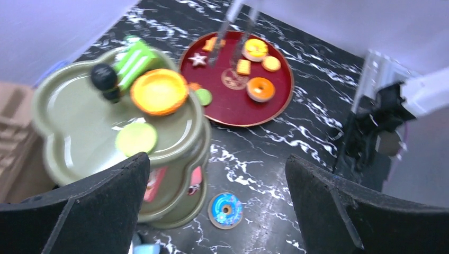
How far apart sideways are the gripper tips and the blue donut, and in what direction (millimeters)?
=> 13mm to the right
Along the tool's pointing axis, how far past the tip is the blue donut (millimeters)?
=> 97mm
